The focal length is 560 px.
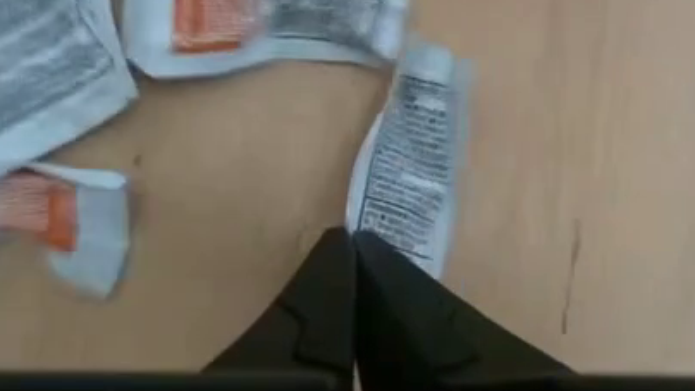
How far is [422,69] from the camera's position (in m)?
0.126

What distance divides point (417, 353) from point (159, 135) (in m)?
0.078

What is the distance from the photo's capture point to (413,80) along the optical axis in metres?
0.126

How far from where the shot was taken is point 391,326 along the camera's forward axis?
0.074 m

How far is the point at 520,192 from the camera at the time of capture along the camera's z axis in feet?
0.446

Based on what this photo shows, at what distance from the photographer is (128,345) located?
0.371 ft

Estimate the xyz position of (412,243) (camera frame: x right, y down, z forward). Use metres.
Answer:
(0.013, 0.010, 0.122)

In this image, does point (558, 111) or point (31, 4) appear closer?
point (31, 4)

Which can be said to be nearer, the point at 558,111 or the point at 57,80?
the point at 57,80

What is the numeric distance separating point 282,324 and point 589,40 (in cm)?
11.4

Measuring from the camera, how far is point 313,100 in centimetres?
12.6

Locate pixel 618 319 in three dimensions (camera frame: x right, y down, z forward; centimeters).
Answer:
(6.4, 2.9, 14.0)

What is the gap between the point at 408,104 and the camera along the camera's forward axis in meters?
0.124

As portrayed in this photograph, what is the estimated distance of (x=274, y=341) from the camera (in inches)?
2.56

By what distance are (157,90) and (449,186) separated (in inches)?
2.69

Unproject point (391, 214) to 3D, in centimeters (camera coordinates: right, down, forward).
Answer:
(0.9, 0.4, 12.1)

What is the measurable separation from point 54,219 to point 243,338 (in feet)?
0.219

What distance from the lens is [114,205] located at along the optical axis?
0.114m

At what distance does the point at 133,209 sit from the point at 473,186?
7.7 cm

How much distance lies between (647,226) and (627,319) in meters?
0.023
